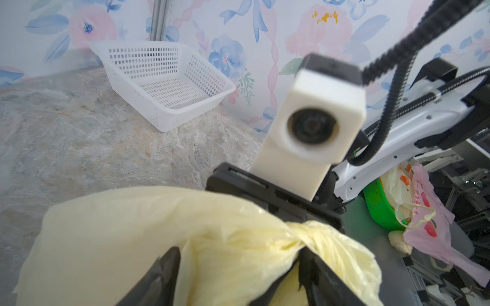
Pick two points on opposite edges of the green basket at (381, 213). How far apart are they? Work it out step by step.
True size: about 8.9 cm
Opposite edges: (370, 215), (389, 204)
Apparent size = sqrt((389 - 370)^2 + (215 - 204)^2) = 22 px
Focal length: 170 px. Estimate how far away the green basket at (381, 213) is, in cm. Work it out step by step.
Depth = focal length * true size / apparent size = 170 * 8.9 / 22 = 68.8 cm
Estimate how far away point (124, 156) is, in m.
0.38
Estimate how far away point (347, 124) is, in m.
0.07
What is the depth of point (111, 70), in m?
0.41
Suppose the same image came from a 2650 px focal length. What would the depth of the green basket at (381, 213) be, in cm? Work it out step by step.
Depth = focal length * true size / apparent size = 2650 * 8.9 / 22 = 1072.0 cm
